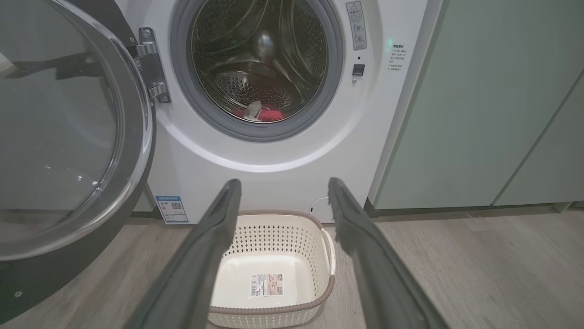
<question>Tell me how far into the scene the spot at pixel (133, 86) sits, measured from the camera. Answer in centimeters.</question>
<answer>30.0</answer>
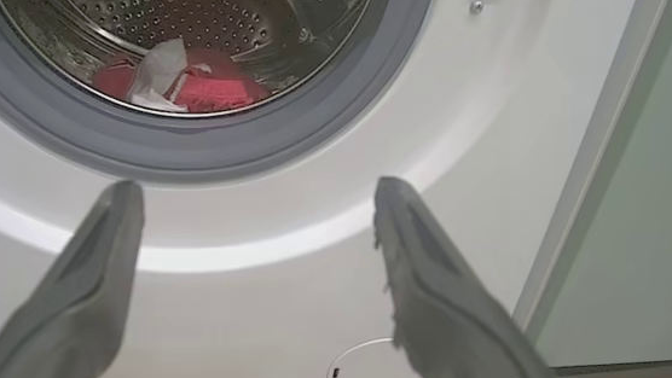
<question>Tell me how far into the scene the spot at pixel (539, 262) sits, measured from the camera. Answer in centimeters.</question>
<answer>56.4</answer>
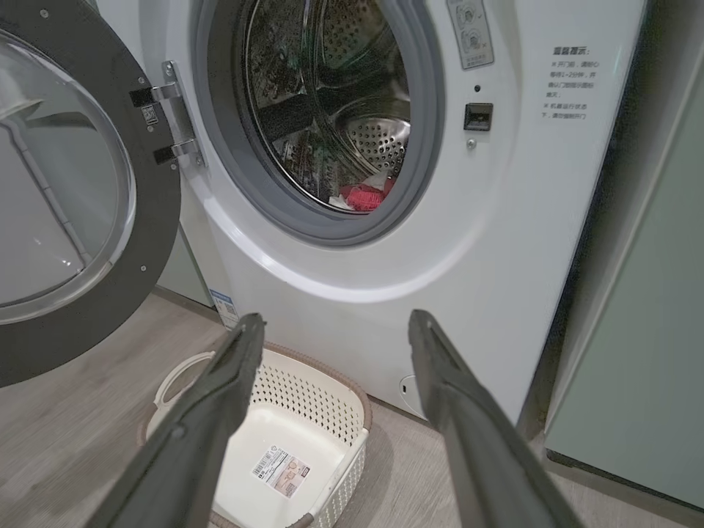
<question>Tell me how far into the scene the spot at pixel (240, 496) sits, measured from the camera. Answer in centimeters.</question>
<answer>50.6</answer>
